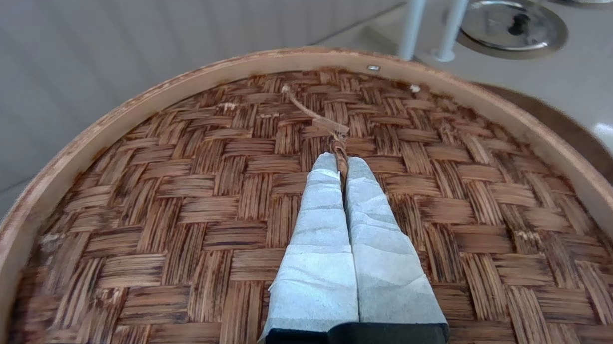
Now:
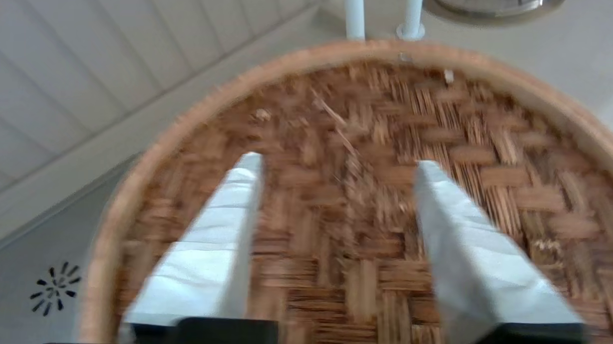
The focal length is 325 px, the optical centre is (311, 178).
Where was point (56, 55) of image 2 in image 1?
[201, 39]
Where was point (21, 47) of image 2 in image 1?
[183, 31]
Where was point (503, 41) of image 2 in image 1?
[514, 70]
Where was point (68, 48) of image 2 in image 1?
[210, 35]
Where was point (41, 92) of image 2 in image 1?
[182, 67]
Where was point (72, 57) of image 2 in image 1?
[210, 42]
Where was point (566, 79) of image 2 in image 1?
[562, 105]
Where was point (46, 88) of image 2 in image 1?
[186, 64]
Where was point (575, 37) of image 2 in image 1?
[569, 74]
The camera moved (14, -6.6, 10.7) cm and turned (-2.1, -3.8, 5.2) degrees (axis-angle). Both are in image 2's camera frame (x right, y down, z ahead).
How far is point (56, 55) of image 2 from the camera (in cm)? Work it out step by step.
Same point in image 1: (201, 39)
Lens distortion: small
With the camera's turn undone = (201, 39) rotated by (2.1, 3.8, -5.2) degrees = (210, 37)
Shift in x = 210 - 56 = 154 px
Pixels from centre = 210 - 311 = -101 px
Depth = (focal length * move right - pixels from centre * move ahead) / shift = (325 * 14 - (-101) * 10.7) / 154 = (4550 - (-1080.7)) / 154 = 5630.7 / 154 = 36.6 cm
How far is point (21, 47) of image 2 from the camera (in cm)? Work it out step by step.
Same point in image 1: (183, 31)
Lens distortion: small
With the camera's turn undone = (183, 31) rotated by (2.1, 3.8, -5.2) degrees = (192, 32)
Shift in x = 192 - 21 = 171 px
Pixels from centre = 192 - 311 = -119 px
Depth = (focal length * move right - pixels from centre * move ahead) / shift = (325 * 14 - (-119) * 10.7) / 171 = (4550 - (-1273.3)) / 171 = 5823.3 / 171 = 34.1 cm
